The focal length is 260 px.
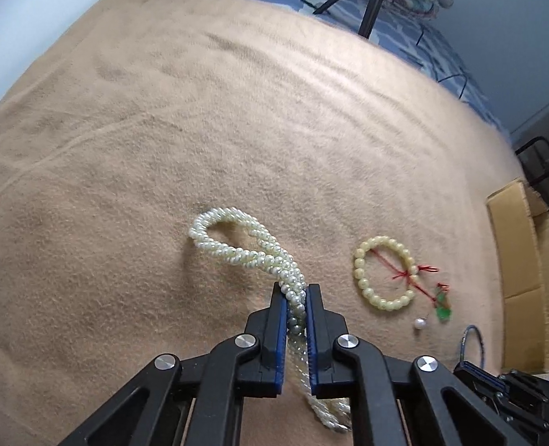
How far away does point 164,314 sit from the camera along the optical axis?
0.13 meters

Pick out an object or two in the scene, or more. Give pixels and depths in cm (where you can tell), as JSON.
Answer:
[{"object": "pearl earring", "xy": [420, 323], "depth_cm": 16.6}, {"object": "green pendant", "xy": [443, 310], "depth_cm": 18.3}, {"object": "yellow bead bracelet", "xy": [382, 273]}, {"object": "open cardboard box", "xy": [524, 263]}, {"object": "tan blanket", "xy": [167, 128], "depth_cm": 17.3}, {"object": "twisted white pearl necklace", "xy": [234, 235]}]

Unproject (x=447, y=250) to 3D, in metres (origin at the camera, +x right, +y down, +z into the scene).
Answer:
(0.169, 0.026, 0.212)

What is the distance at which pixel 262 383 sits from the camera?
65 millimetres

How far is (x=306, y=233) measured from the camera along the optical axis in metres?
0.17

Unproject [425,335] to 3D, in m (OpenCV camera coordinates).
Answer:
(0.120, 0.091, 0.169)

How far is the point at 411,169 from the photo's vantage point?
239 millimetres

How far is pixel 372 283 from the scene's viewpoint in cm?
17.4

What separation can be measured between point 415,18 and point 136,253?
1349 mm

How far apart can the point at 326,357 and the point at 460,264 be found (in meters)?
0.22

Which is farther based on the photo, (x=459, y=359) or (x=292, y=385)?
(x=459, y=359)

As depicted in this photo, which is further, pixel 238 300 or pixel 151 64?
pixel 151 64

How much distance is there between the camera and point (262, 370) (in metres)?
0.07

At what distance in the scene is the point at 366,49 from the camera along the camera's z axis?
12.90 inches

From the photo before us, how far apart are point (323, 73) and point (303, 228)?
19.6cm

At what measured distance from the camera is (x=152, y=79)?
0.19 metres

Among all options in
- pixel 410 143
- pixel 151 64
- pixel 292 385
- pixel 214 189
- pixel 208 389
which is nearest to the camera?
pixel 208 389

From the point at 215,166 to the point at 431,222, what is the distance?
20.1 cm
